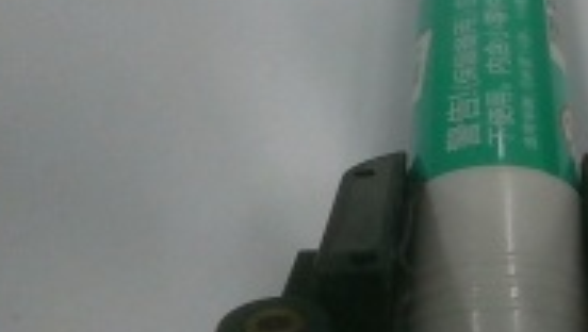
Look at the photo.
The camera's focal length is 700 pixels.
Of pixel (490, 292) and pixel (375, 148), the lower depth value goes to pixel (490, 292).
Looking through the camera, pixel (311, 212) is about 124 millimeters away.
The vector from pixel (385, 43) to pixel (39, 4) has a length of 74 millimeters.
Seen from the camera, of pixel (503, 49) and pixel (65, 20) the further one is pixel (65, 20).
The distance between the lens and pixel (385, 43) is 141 millimeters.
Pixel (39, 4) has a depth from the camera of 159 millimeters.
